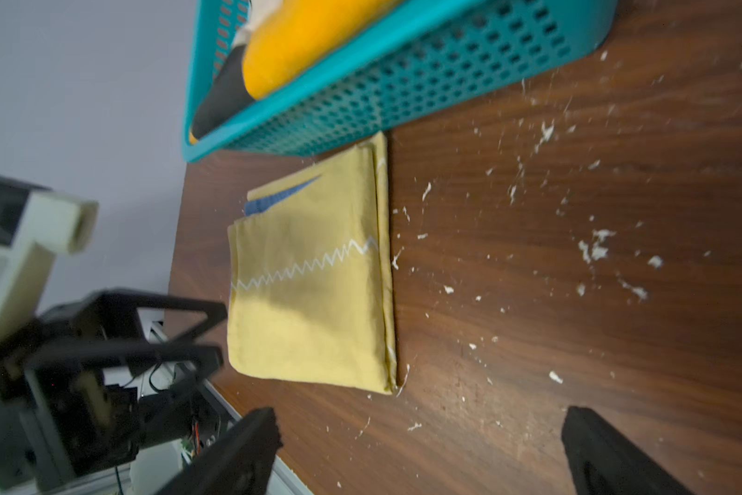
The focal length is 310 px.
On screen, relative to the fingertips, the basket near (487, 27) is higher.
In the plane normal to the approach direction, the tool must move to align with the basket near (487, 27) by 1.5 inches to the right and 4.2 inches up.
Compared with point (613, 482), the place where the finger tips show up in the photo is higher.
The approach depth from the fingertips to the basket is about 4.0 inches.
